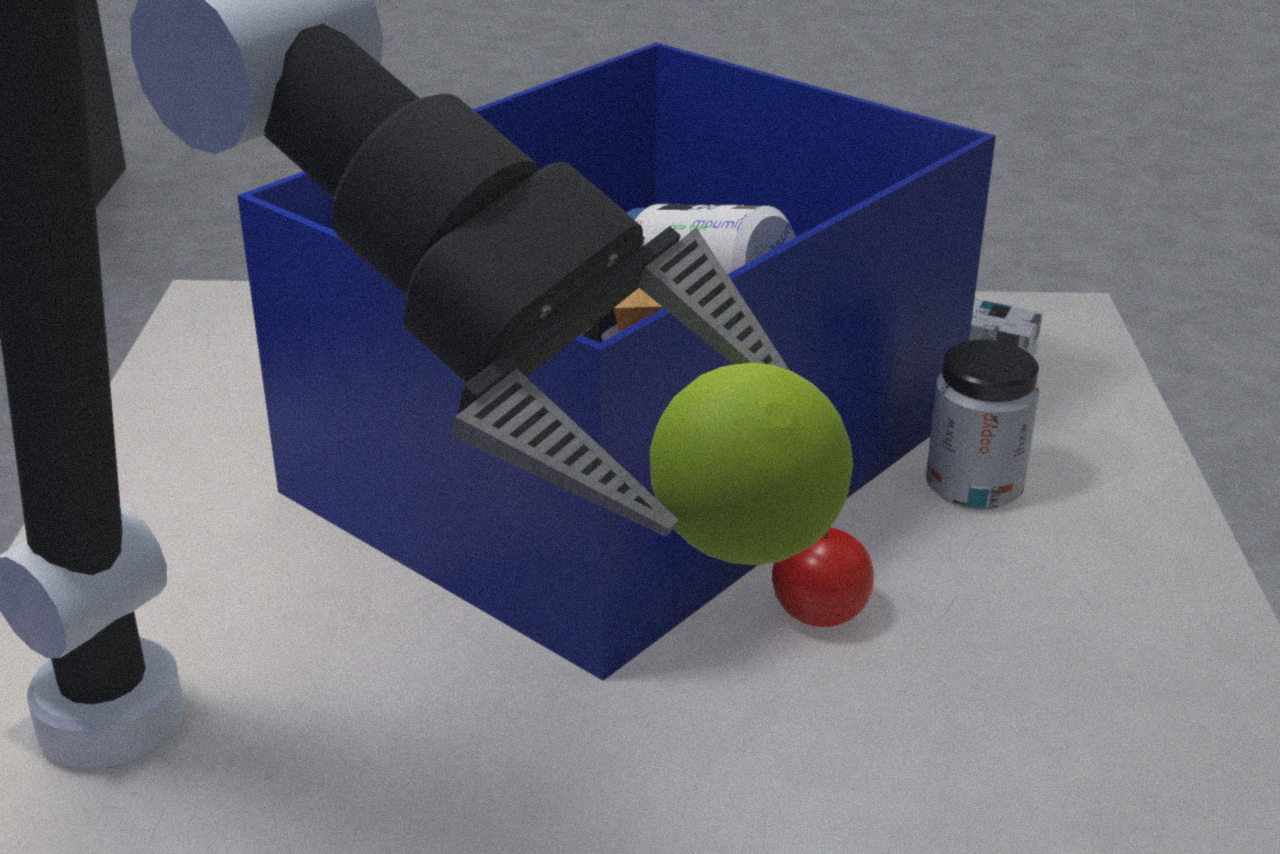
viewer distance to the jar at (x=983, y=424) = 41 inches
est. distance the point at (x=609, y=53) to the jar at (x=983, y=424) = 128 inches
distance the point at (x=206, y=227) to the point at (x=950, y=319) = 93 inches
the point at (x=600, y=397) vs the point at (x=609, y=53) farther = The point at (x=609, y=53)
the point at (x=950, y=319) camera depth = 44 inches
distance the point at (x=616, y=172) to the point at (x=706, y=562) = 16 inches
